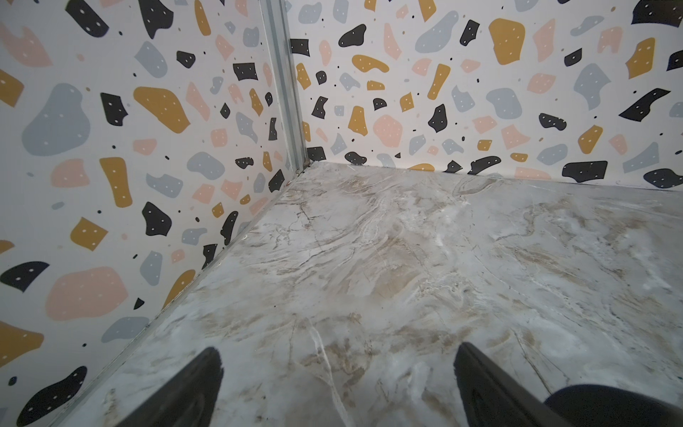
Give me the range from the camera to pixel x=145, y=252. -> 28.7 cm
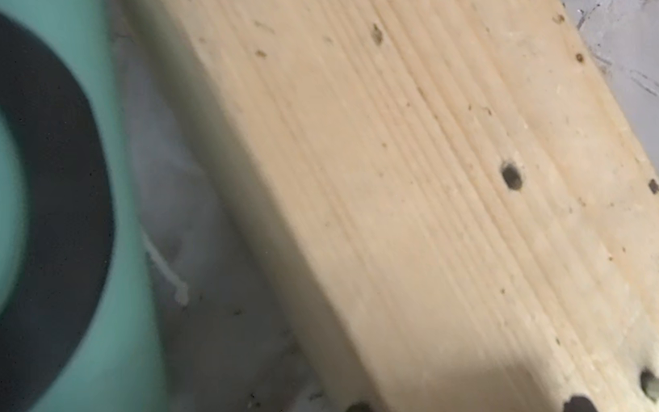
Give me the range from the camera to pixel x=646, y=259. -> 10.8 cm
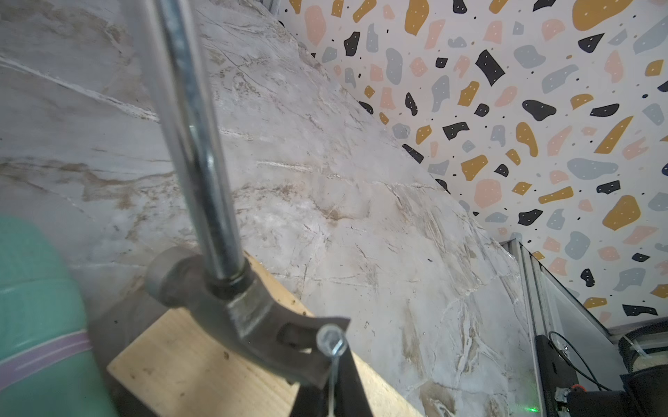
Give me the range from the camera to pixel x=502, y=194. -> 47.2 cm
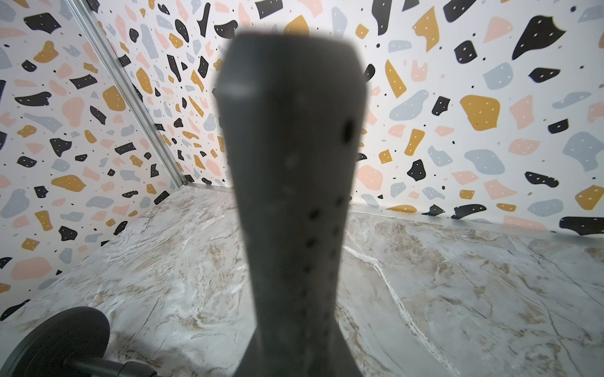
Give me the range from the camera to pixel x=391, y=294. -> 31.8 cm
